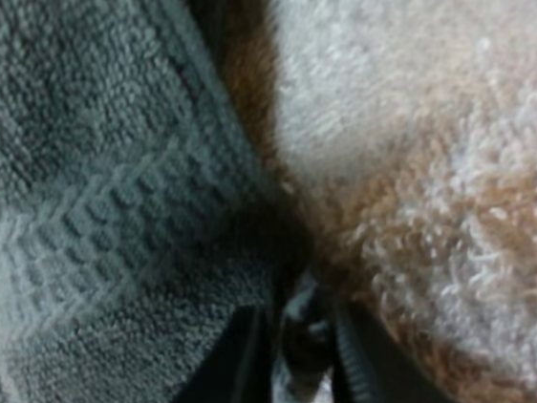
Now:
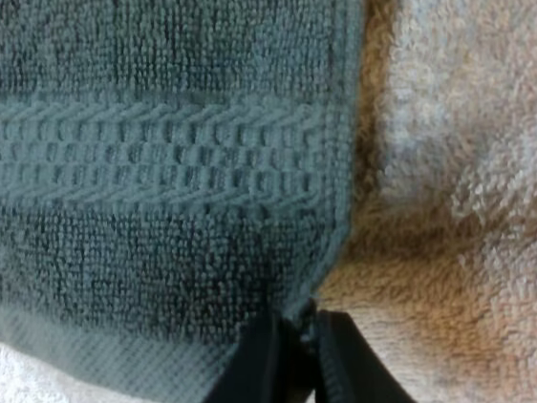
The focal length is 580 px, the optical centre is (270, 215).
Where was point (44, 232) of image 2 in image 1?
out of view
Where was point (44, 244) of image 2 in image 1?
out of view
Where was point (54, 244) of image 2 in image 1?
out of view
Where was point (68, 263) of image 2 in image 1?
out of view
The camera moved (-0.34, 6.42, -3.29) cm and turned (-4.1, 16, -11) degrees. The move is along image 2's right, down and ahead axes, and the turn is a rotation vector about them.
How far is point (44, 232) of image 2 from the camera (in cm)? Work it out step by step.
Same point in image 1: out of view, so can't triangulate
Estimated depth: about 15.1 cm
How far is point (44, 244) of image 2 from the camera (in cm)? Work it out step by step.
Same point in image 1: out of view, so can't triangulate
Estimated depth: about 15.2 cm
